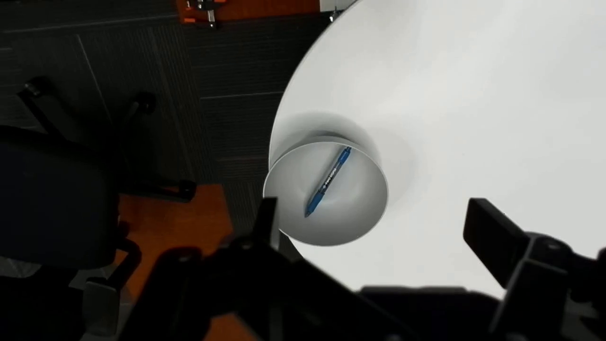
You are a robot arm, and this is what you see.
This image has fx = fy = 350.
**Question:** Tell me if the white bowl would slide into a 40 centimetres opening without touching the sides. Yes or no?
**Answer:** Yes

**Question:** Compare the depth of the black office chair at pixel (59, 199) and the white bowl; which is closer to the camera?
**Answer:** The white bowl

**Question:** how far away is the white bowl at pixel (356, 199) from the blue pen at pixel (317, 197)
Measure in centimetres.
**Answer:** Approximately 6 centimetres

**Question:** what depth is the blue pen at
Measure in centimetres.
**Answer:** Approximately 52 centimetres

